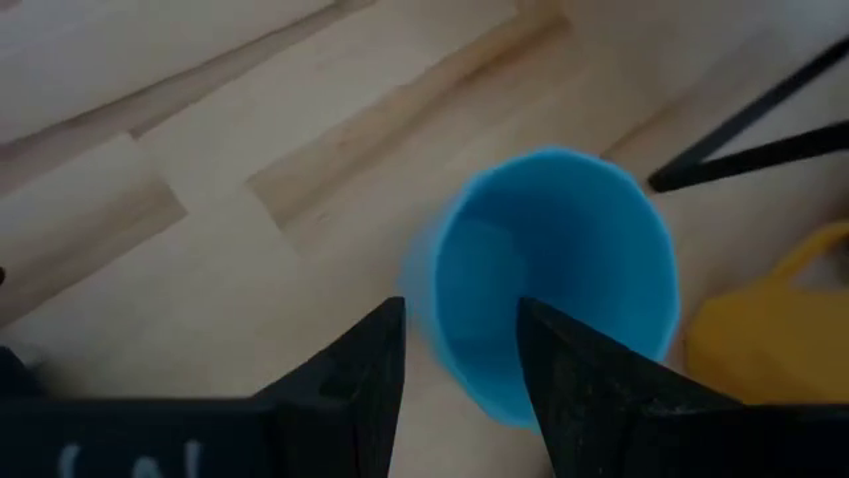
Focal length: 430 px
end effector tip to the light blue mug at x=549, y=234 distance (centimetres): 10.0
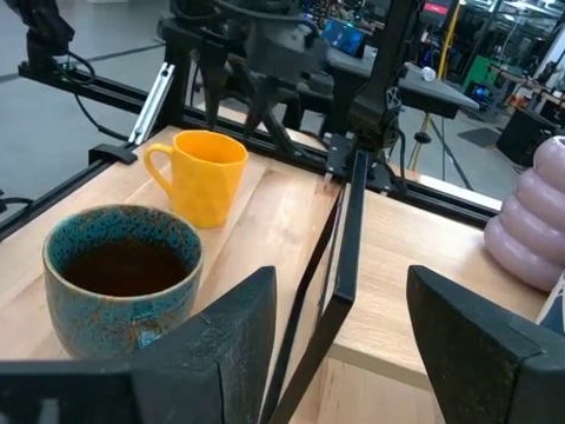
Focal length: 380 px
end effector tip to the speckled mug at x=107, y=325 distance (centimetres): 18.6
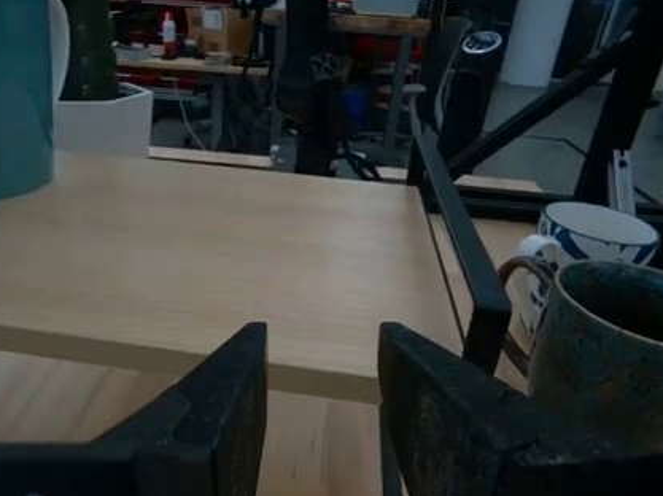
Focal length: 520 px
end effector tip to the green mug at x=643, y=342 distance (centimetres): 22.8
